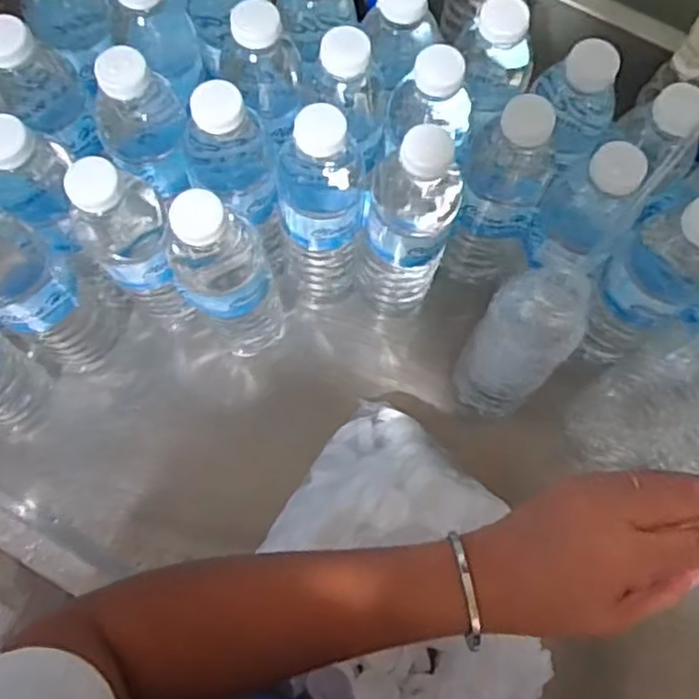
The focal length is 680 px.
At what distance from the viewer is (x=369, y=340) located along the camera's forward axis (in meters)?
0.59

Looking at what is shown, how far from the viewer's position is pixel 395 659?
478mm

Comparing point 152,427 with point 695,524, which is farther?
point 152,427

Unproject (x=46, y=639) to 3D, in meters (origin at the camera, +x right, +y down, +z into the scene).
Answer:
(-0.152, 0.145, 0.339)

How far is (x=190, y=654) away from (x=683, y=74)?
488 mm

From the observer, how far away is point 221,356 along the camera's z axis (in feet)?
1.89

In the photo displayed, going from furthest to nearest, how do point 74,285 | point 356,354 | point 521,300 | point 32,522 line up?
point 356,354 → point 32,522 → point 74,285 → point 521,300

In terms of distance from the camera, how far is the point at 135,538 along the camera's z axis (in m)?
0.53

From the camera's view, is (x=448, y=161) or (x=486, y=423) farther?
(x=486, y=423)

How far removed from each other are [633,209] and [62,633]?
418 millimetres

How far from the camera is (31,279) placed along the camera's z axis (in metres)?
0.43

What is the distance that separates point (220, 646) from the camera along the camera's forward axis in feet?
1.17

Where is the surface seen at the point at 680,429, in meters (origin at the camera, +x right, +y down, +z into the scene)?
(0.243, 0.059, 0.499)

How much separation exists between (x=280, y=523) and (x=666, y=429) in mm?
294

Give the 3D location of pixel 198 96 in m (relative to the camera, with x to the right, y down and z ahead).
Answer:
(-0.091, -0.152, 0.407)

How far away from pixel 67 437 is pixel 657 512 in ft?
1.43

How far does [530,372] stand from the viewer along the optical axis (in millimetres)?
440

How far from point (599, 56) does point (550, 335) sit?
177mm

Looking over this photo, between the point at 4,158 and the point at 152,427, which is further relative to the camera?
the point at 152,427

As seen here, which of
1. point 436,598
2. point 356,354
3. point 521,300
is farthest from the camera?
point 356,354

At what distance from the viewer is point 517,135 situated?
41.8cm

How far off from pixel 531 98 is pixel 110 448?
0.41 metres

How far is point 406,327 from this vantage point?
1.950 feet
